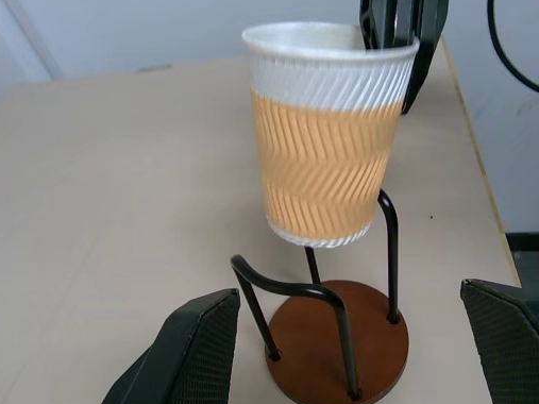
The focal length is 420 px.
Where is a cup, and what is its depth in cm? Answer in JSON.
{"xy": [327, 96], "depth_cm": 17.0}
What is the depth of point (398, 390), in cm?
27.4
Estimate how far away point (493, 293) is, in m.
0.090
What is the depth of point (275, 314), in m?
0.308
